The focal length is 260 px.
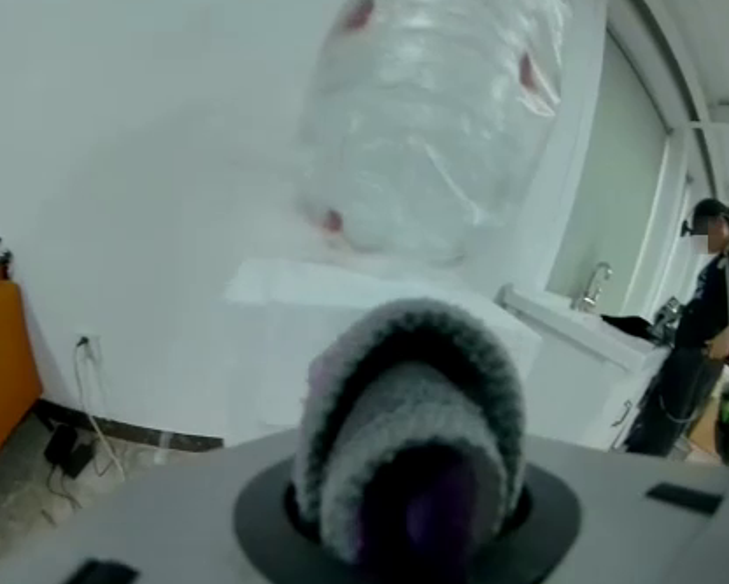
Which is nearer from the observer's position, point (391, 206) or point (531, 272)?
point (391, 206)

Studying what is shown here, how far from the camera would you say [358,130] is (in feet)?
0.657

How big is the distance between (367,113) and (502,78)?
132mm

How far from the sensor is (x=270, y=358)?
17.2cm

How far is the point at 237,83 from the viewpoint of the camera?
1.613 feet

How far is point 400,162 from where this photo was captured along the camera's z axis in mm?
196

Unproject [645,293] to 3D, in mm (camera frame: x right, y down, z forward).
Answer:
(2206, 34, 1406)

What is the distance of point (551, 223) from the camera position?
85.3 cm

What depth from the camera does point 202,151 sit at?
0.529 metres

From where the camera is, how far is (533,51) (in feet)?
0.590

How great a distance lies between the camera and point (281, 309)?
164mm

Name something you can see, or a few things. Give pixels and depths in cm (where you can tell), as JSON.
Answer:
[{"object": "folded wad", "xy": [412, 379]}, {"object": "dispenser cabinet", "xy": [284, 346], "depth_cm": 17.1}]

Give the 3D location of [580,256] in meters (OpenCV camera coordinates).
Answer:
(1.138, -0.182, 1.113)

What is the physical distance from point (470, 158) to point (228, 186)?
570 mm

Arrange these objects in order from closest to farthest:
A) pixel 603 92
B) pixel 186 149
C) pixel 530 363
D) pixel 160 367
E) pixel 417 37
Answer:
1. pixel 417 37
2. pixel 530 363
3. pixel 186 149
4. pixel 160 367
5. pixel 603 92

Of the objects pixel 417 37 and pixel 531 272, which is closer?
pixel 417 37

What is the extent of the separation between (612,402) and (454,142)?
0.889 meters

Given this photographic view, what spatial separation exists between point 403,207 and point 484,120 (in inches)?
4.40
